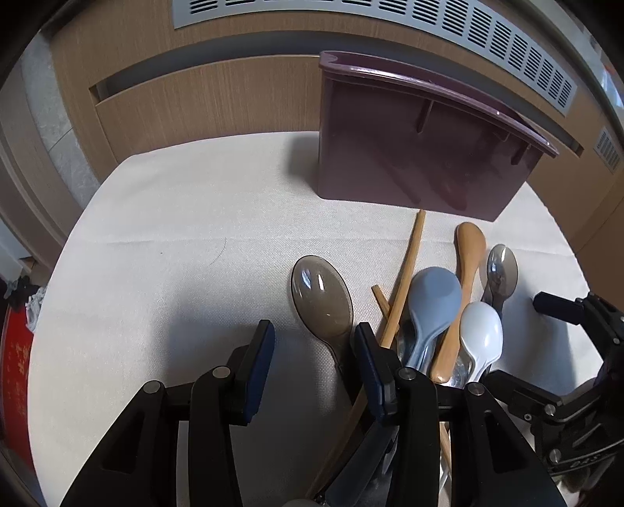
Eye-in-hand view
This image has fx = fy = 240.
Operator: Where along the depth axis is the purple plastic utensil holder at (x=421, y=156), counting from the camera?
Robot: 13.9 cm
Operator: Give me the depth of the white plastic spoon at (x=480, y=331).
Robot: 11.6 cm
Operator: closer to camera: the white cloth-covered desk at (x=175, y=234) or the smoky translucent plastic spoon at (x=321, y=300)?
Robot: The smoky translucent plastic spoon
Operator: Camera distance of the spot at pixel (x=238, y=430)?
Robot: 9.3 cm
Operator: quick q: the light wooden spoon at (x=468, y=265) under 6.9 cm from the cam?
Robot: No
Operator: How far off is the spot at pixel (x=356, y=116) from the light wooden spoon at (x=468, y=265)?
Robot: 12.5 cm
